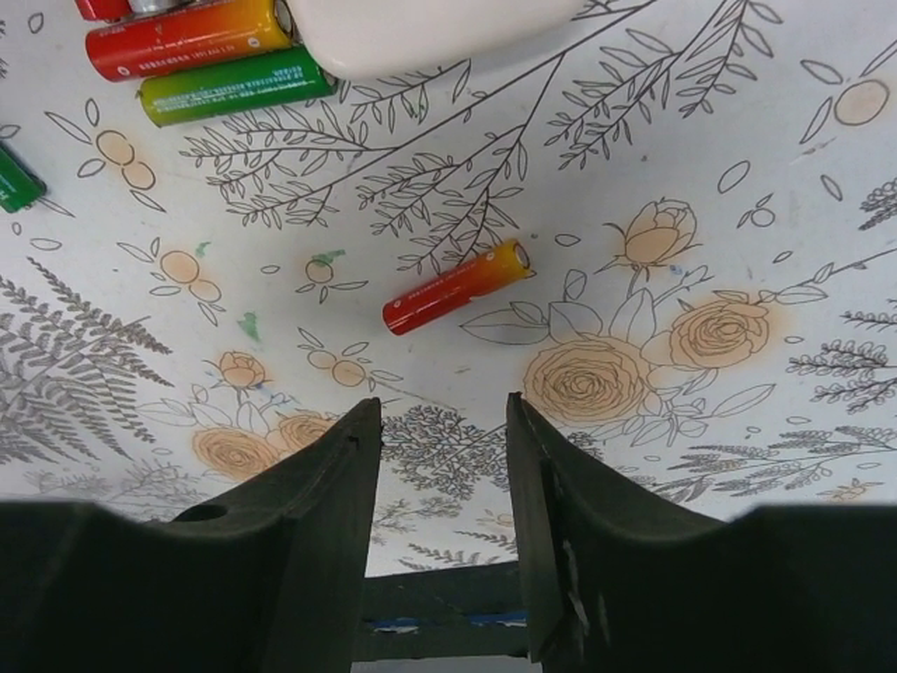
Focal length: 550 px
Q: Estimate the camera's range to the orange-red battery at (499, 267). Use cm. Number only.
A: 13.8
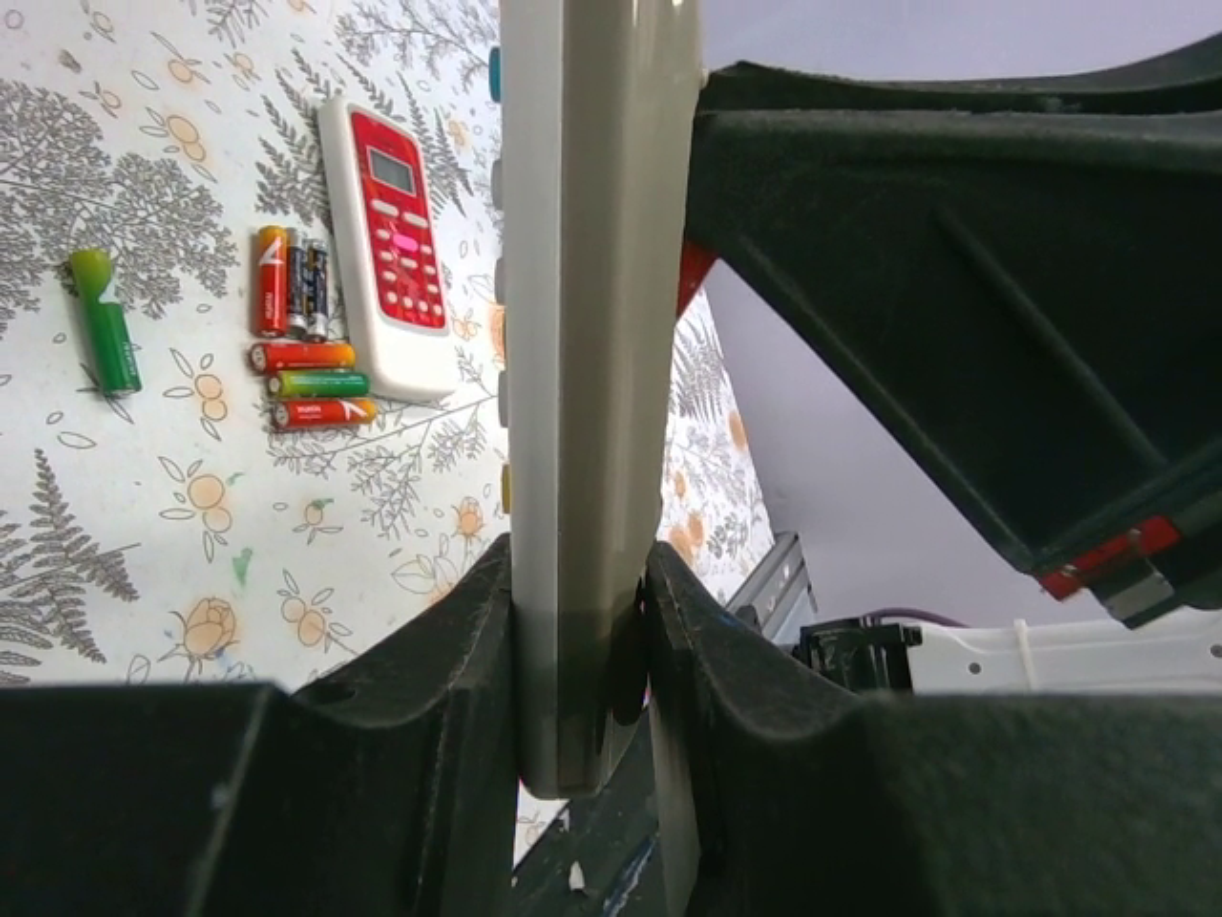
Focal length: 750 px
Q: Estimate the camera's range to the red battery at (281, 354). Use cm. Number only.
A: 27.2
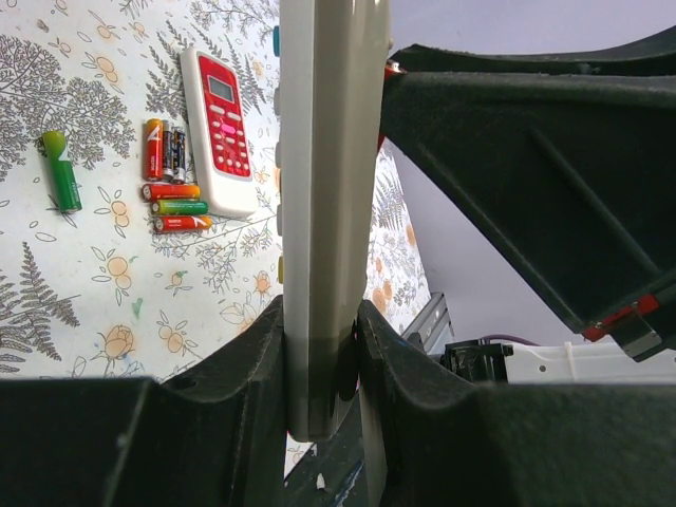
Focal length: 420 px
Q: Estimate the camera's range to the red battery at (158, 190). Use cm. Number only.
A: 26.9
